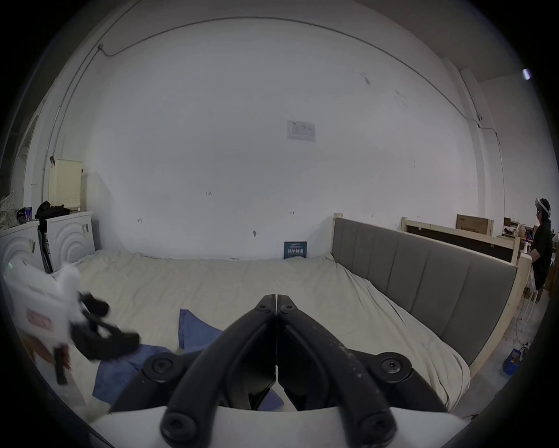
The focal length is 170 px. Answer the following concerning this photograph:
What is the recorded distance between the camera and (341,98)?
113.3 cm

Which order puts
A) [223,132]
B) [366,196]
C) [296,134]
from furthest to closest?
1. [366,196]
2. [296,134]
3. [223,132]

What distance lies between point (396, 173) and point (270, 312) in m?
1.752

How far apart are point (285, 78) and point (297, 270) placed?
4.959ft

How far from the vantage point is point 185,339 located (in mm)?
357

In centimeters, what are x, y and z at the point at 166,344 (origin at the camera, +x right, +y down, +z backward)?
(-32.9, 35.0, -32.3)

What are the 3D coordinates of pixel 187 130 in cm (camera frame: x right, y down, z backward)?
(-70.5, -71.7, -101.2)

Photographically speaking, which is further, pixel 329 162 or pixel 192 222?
pixel 329 162

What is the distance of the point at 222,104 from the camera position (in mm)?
1020

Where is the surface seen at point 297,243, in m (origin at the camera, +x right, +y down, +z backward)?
(0.139, 0.141, -1.248)

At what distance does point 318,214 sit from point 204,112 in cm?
120.8

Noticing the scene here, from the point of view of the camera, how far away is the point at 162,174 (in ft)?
3.385

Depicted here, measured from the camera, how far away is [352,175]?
1.241m

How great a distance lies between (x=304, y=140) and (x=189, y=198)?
96.1cm

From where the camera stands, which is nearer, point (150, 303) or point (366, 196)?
point (150, 303)

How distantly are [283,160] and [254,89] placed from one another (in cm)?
66.6

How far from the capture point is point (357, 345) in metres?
0.368

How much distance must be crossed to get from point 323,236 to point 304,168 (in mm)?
544

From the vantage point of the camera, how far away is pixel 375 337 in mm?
381

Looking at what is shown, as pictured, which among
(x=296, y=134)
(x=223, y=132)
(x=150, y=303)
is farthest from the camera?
(x=296, y=134)

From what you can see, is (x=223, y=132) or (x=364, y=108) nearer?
(x=223, y=132)

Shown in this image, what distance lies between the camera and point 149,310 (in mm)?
440

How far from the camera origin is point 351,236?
0.917 metres
